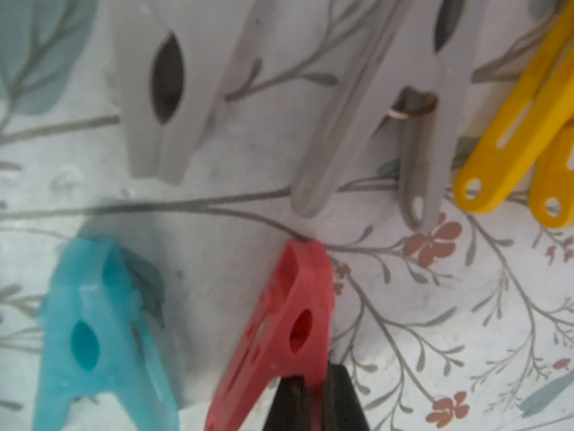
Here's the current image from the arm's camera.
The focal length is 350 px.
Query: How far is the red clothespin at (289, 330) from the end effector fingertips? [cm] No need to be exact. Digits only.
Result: 3
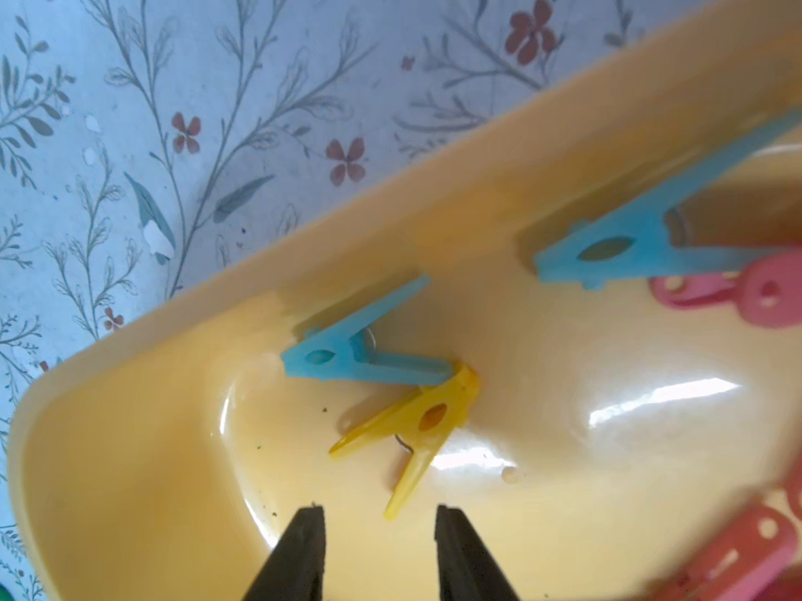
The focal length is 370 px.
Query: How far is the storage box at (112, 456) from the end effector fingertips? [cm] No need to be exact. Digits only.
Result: 9
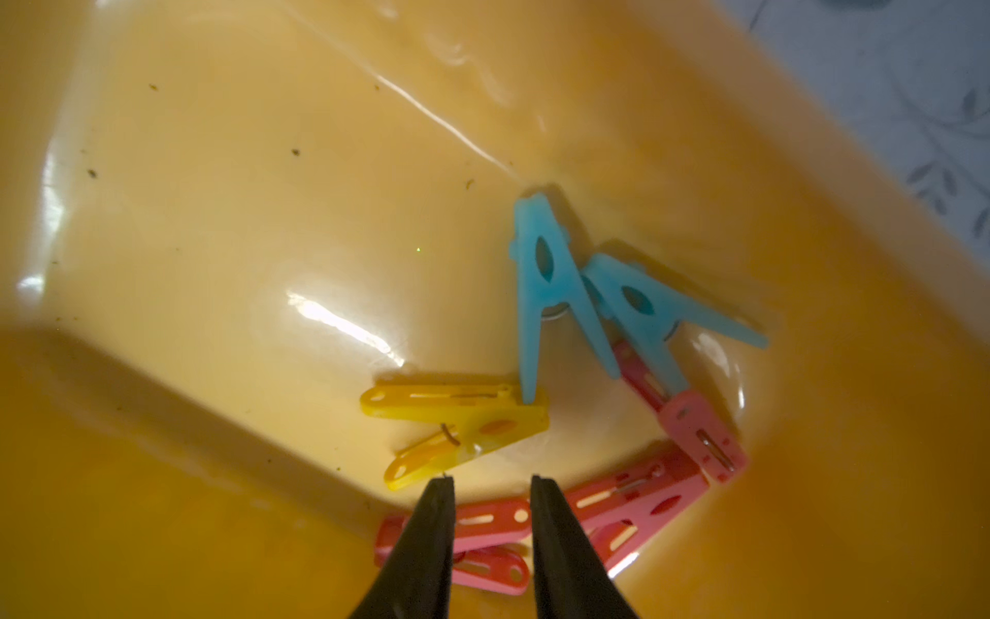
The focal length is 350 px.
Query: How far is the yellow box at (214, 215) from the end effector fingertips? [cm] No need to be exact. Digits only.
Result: 11
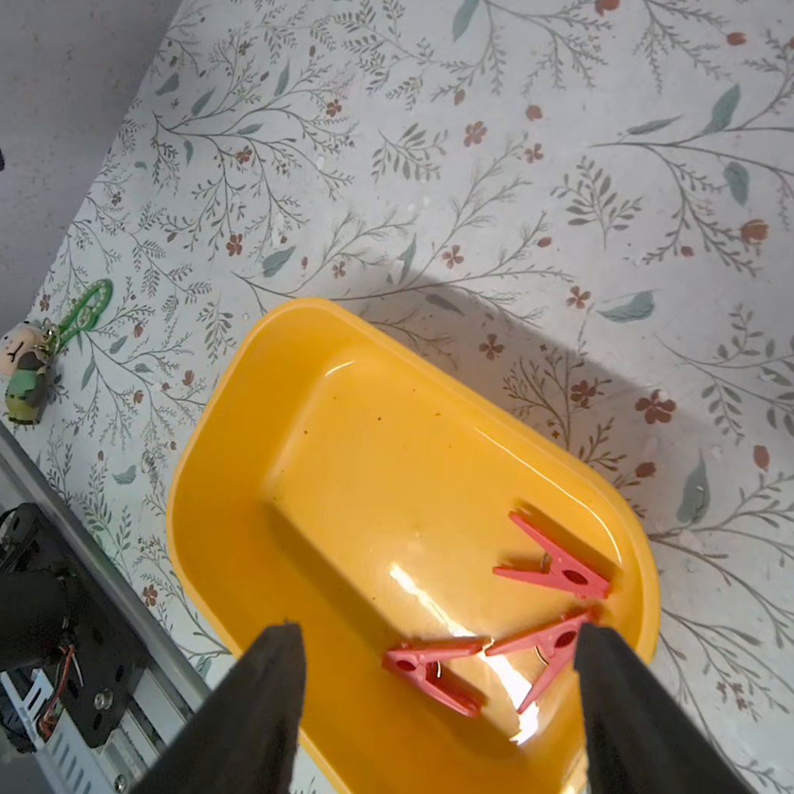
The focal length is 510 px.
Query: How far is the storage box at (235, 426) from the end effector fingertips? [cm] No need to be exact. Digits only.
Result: 25
